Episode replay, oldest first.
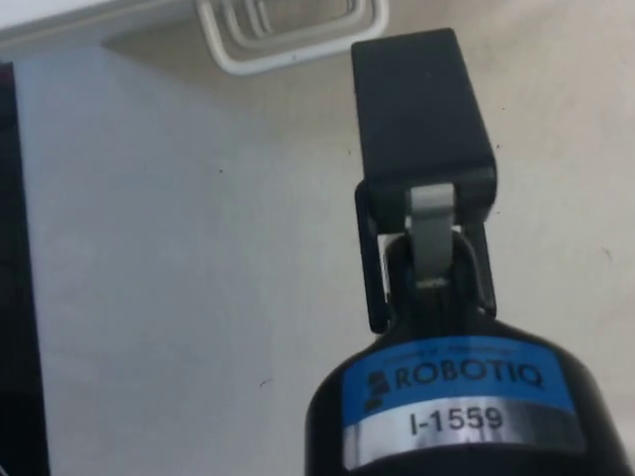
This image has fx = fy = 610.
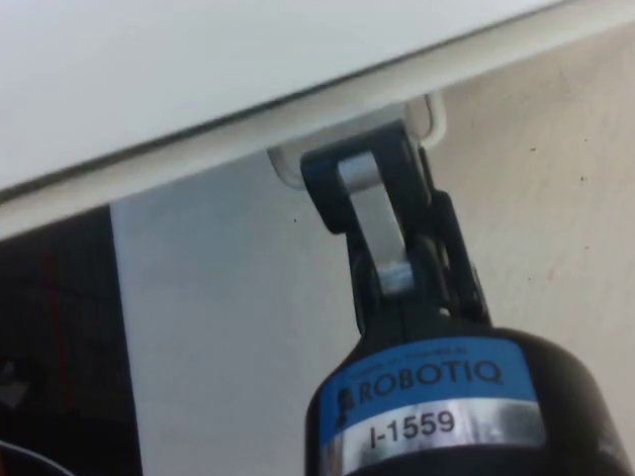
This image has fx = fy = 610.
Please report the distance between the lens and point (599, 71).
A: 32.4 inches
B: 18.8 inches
B
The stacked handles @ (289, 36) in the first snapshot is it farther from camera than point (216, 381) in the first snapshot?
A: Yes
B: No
B
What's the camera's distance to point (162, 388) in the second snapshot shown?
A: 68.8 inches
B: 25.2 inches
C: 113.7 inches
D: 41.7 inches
B
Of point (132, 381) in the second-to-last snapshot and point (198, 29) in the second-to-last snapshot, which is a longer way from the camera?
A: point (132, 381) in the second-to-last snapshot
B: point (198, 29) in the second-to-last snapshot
A
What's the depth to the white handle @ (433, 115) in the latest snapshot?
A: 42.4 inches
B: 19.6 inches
B
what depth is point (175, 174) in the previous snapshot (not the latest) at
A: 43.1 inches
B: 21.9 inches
B
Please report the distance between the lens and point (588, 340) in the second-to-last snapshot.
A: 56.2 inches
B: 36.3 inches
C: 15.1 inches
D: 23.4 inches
D
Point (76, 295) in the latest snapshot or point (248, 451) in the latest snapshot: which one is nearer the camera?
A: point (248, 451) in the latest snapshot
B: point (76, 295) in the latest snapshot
A
